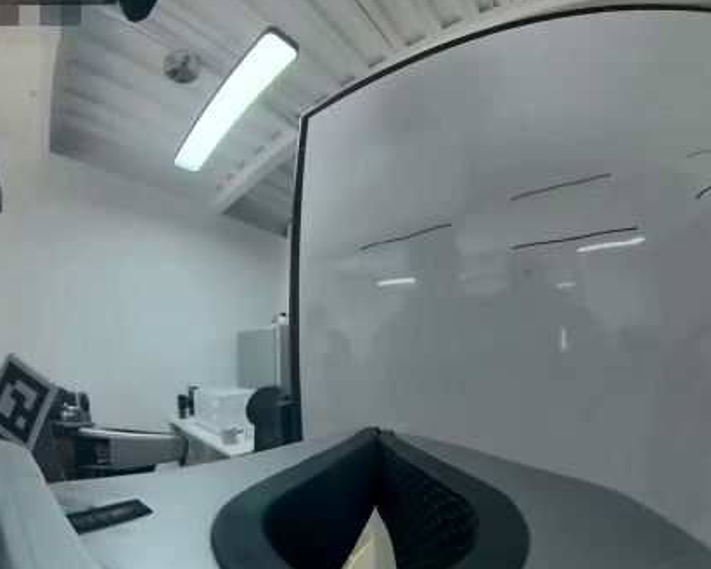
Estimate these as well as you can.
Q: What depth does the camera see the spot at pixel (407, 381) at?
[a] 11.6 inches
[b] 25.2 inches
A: [a]
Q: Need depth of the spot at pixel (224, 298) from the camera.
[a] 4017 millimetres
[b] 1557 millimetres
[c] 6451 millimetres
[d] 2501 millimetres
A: [d]
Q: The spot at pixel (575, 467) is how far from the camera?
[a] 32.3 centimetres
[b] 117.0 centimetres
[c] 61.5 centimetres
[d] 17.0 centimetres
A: [d]
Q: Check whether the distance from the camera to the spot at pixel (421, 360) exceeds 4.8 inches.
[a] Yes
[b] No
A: [a]
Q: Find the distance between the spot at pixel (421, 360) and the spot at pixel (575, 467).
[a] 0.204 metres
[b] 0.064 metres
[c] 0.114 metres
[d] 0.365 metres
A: [a]
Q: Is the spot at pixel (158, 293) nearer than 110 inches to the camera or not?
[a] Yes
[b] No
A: [a]
